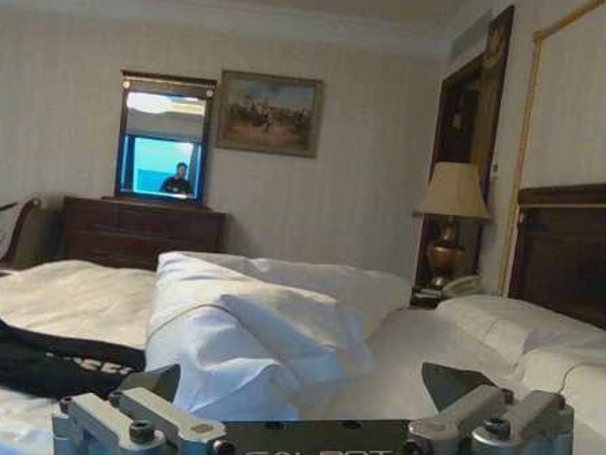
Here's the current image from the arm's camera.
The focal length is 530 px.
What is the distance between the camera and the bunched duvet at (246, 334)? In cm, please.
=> Approximately 77.5cm
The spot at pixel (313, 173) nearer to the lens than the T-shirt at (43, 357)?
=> Nope
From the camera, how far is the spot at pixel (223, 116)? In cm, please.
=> Approximately 420.1cm
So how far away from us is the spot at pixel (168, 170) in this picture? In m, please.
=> Approximately 4.169m
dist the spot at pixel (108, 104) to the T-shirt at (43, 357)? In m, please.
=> Approximately 3.536m
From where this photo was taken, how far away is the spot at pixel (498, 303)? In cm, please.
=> Approximately 224.4cm
